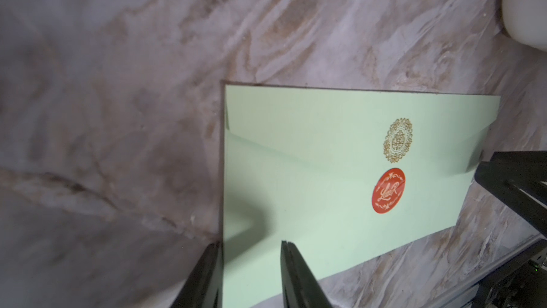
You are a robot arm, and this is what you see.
Q: Moving forward 0.7 inches along where it's aimed, does the hand stay short of the red seal located at column 390, row 186?
A: Yes.
Q: For the light green envelope, what's the left/right correction for the gripper? (Unit: inches) Digits only. Use signs: + is right.
A: 1
Q: I need the approach-axis distance from the fingertips to the light green envelope. (Unit: inches) Digits only.
A: 1
Q: How far away along the pointing direction is the gold seal located at column 398, row 139 from the gripper fingertips? (Unit: inches) Digits only.
A: 2
